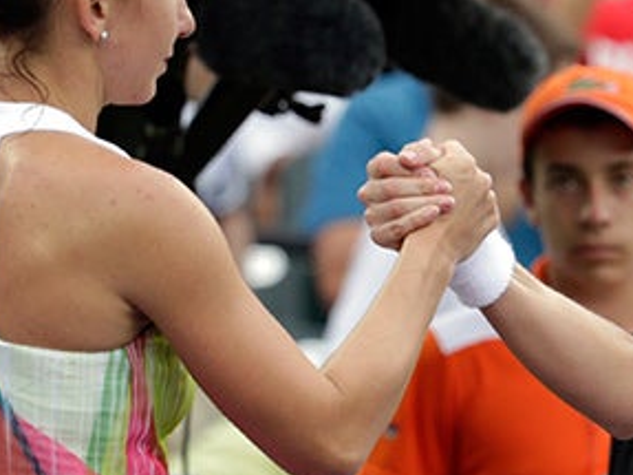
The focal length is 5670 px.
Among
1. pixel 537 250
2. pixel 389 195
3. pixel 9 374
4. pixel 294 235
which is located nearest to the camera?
pixel 9 374

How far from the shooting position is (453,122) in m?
13.0

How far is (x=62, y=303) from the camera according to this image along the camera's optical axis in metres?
6.61

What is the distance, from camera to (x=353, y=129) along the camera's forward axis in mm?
15651

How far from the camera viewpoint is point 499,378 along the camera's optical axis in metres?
10.3

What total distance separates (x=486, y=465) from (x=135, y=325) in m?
3.58

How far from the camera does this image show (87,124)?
6.98 meters

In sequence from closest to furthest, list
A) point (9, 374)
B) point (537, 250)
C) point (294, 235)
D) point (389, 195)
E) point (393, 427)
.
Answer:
point (9, 374), point (389, 195), point (393, 427), point (537, 250), point (294, 235)

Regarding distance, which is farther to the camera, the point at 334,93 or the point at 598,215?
the point at 598,215

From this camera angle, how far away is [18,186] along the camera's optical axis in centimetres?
666

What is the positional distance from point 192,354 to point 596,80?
435 centimetres

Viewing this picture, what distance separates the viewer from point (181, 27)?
7147 millimetres

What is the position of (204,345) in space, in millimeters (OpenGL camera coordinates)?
(-132, -127, -6676)

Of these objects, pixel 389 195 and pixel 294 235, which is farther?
pixel 294 235

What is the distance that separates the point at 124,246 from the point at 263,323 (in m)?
0.28

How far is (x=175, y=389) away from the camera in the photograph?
6950 millimetres

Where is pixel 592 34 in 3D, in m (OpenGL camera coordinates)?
(0.83, 0.61, -17.11)

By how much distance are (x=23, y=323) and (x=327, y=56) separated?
236 centimetres

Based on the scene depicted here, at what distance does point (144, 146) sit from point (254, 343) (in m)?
2.57

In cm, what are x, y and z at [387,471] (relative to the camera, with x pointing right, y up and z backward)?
(13, -42, -1023)

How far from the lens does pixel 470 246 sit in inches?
307

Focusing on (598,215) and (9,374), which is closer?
(9,374)

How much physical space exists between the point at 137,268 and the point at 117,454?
0.23 metres
